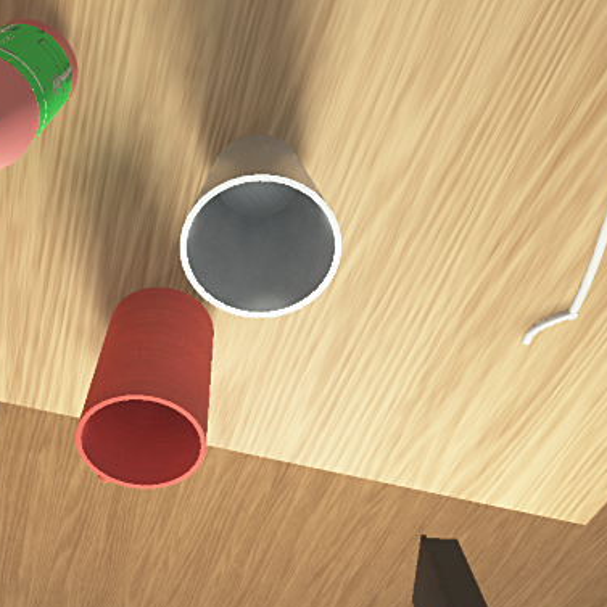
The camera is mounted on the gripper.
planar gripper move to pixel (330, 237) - 2.1 inches right and 0.2 inches up.
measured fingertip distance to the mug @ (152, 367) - 10.1 inches.
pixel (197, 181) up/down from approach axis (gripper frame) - 0.8 inches up.
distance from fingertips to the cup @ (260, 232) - 11.6 inches.
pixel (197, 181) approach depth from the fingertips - 12.1 inches.
